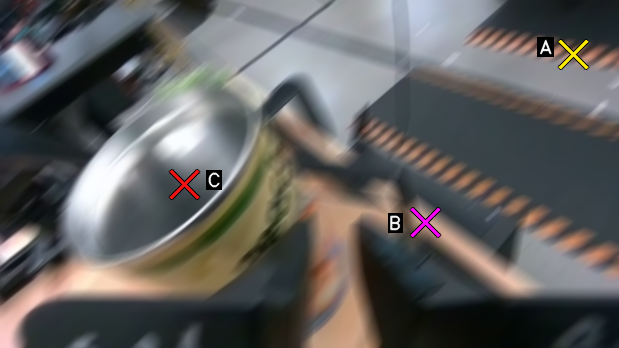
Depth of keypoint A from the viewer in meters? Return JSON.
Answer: {"estimate_m": 1.403}
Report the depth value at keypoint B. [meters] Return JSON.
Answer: {"estimate_m": 0.300}
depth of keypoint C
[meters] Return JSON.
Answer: {"estimate_m": 0.098}
